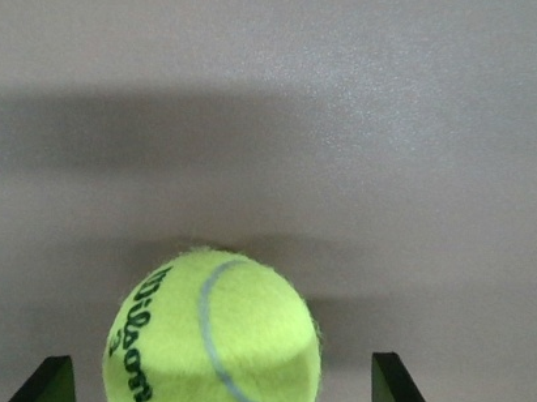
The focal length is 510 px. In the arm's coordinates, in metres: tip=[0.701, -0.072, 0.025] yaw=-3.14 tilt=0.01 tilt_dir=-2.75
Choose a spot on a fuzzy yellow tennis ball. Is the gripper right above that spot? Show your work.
Fuzzy yellow tennis ball: pixel (211, 359)
Going straight down, the gripper lands at: (223, 363)
Offset right in the picture ≈ -0.002 m
Offset up in the picture ≈ 0.015 m
Picture right, in the arm's axes = (cos(yaw), sin(yaw)) = (cos(-3.14), sin(-3.14)) = (-1.000, -0.002)
Picture up, in the arm's axes = (-sin(yaw), cos(yaw)) = (0.002, -1.000)
Move = offset right × picture right + offset up × picture up = -0.002 × (-1.000, -0.002) + 0.015 × (0.002, -1.000) = (0.002, -0.015) m
Target = tip + move = (0.701, -0.072) + (0.002, -0.015) = (0.703, -0.087) m
Distance to move = √(0.002² + (-0.015)²) = 0.015 m
Lined up (within 0.02 m)? 0.015 < 0.02, so yes
